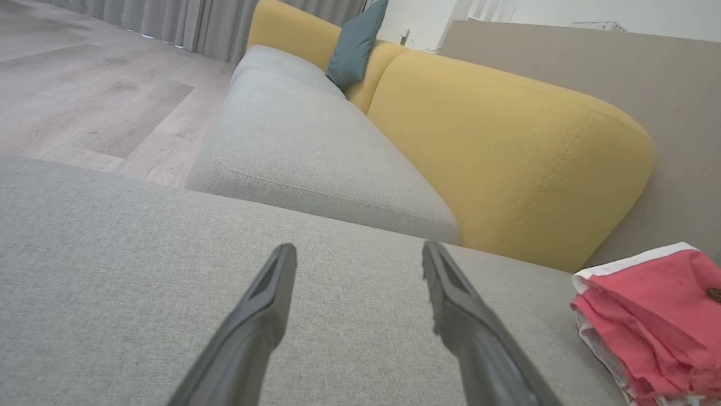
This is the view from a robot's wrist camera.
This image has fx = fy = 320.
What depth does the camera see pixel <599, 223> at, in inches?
about 28.1 inches

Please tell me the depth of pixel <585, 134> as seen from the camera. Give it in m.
about 0.618 meters

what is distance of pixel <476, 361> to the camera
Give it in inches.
about 2.6 inches

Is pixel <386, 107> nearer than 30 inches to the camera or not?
no

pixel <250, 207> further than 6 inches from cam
yes

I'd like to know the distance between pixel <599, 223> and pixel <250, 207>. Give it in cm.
about 74.2 centimeters

